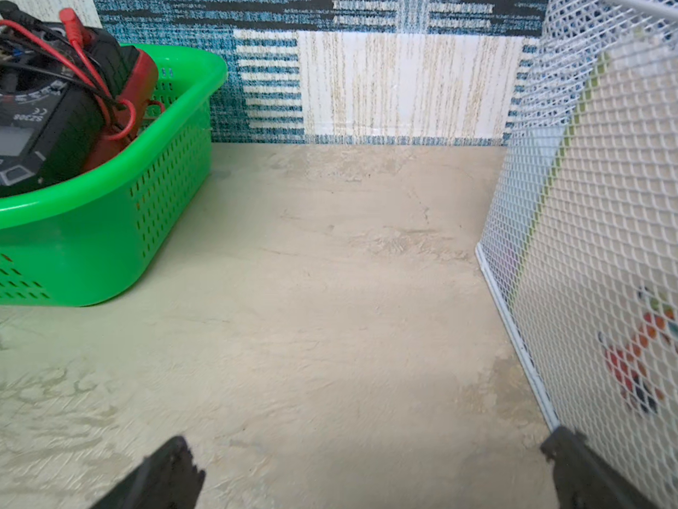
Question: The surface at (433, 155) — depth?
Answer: approximately 16 inches

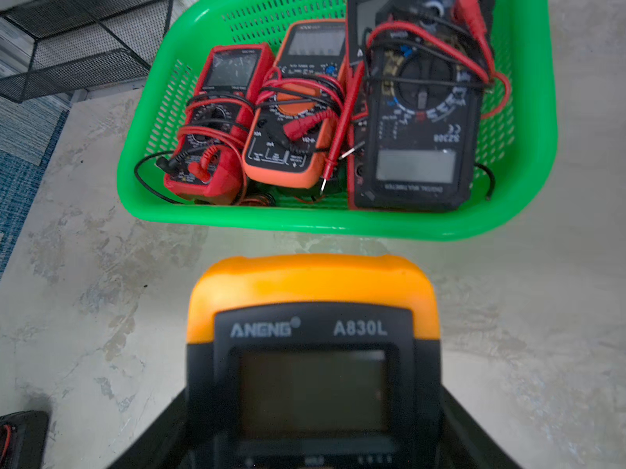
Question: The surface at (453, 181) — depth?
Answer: approximately 6 inches

